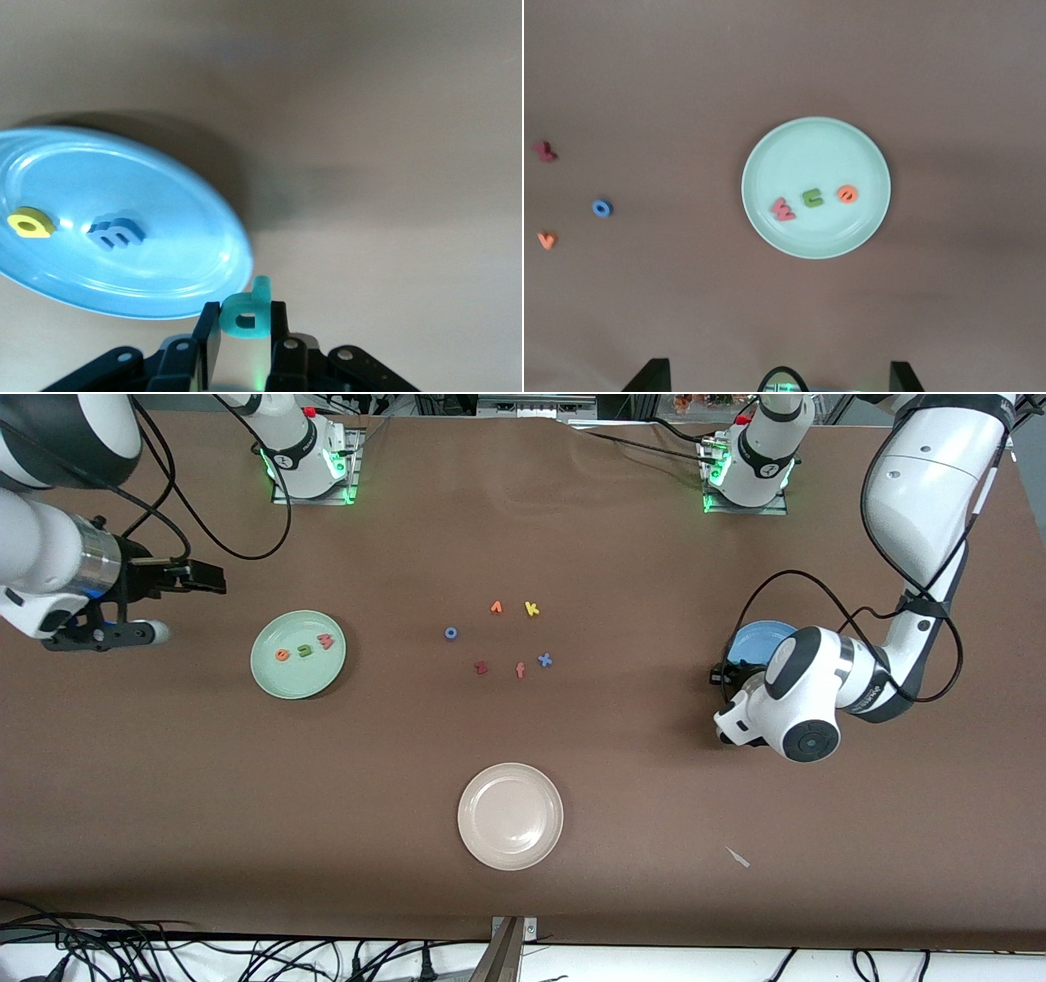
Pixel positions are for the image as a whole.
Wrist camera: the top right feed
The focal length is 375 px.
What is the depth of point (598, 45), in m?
0.454
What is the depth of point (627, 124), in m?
0.494
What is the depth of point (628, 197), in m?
0.541
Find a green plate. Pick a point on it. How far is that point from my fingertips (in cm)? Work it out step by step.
Where the fingertips would meet: at (783, 368), depth ≈ 16.4 cm
Green plate: at (816, 155), depth ≈ 49.8 cm
Forward = object depth − fingertip depth = 49.8 − 16.4 = 33.4 cm
Right of the fingertips ≈ 2.1 cm
Down from the fingertips ≈ -16.3 cm
Total distance = √(forward² + right² + down²) = √(33.4² + 2.1² + (-16.3)²) = 37.2 cm
